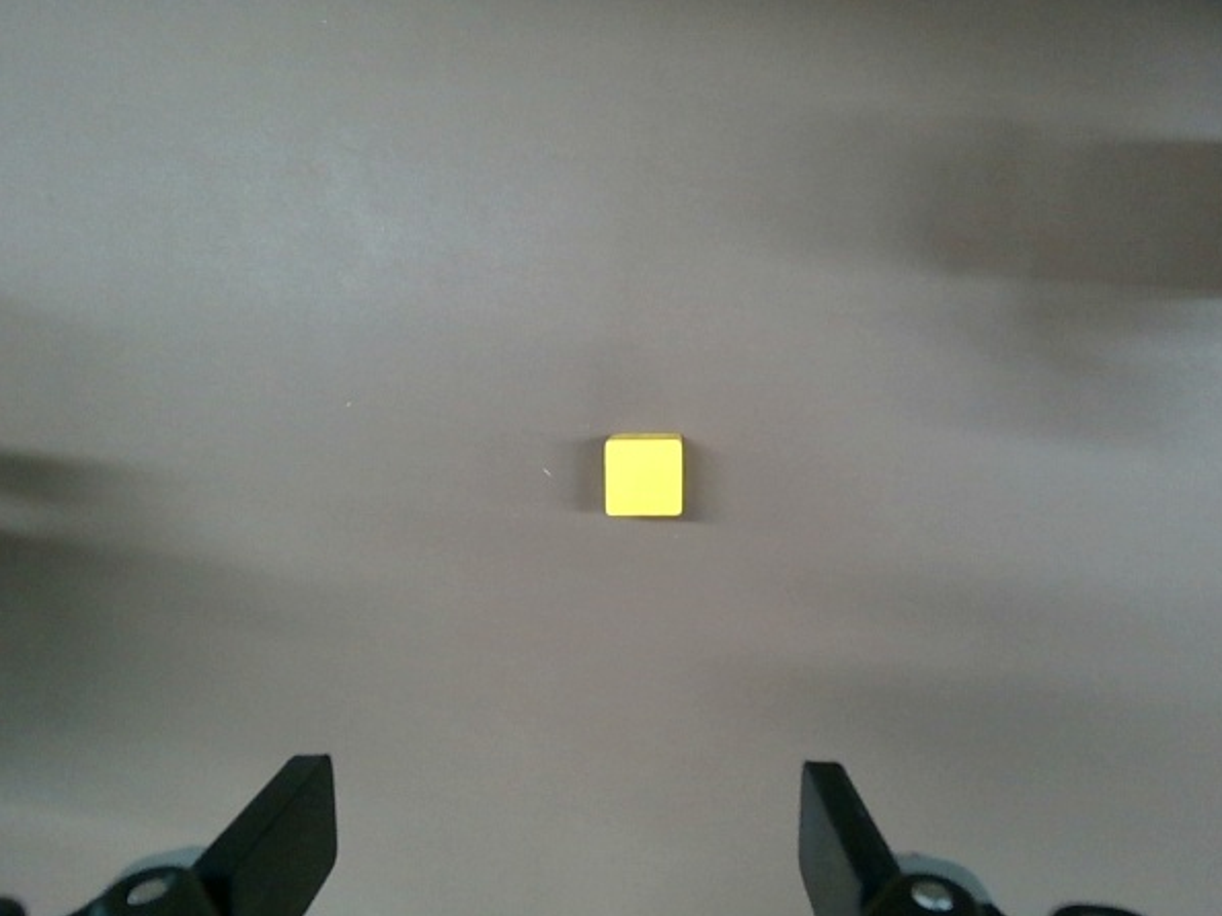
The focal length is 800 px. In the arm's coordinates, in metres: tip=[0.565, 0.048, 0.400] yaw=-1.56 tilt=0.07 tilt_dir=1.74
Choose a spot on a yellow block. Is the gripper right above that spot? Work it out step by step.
Yellow block: pixel (643, 463)
Where the gripper would land: (643, 514)
Offset right in the picture ≈ 0.000 m
Offset up in the picture ≈ 0.033 m
Picture right, in the arm's axes = (cos(yaw), sin(yaw)) = (cos(-1.56), sin(-1.56)) = (0.011, -1.000)
Picture up, in the arm's axes = (-sin(yaw), cos(yaw)) = (1.000, 0.011)
Move = offset right × picture right + offset up × picture up = 0.000 × (0.011, -1.000) + 0.033 × (1.000, 0.011) = (0.033, 0.000) m
Goal = tip + move = (0.565, 0.048) + (0.033, 0.000) = (0.598, 0.048) m
Length of the move = √(0.033² + 0.000²) = 0.033 m
Lined up (within 0.02 m)? 0.033 ≥ 0.02, so no
